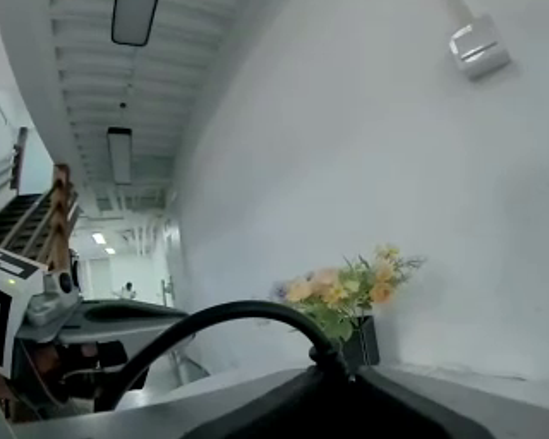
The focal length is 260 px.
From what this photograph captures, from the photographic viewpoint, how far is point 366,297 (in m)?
0.41

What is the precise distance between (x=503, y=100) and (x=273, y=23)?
1.10 metres

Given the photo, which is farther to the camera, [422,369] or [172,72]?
[172,72]

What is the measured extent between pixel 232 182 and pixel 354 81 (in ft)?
3.01

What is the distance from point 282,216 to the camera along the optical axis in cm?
95.6

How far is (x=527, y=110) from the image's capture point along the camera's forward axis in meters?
0.28

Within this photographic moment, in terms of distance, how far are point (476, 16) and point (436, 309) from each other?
604 mm

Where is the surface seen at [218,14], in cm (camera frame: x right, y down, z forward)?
(-44.1, -138.5, 156.1)

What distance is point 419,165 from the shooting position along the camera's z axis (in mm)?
468

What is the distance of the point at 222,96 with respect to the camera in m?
1.64

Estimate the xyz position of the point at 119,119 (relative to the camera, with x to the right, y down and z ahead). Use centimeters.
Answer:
(-160.3, -100.8, 249.4)

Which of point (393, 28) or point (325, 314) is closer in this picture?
point (325, 314)

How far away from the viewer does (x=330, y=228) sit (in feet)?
2.37

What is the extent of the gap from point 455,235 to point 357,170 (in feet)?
0.98

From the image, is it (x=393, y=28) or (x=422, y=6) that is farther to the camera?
(x=393, y=28)

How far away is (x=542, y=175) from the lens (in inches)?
10.34

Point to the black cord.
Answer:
(189, 331)

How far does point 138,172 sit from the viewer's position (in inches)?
136.89
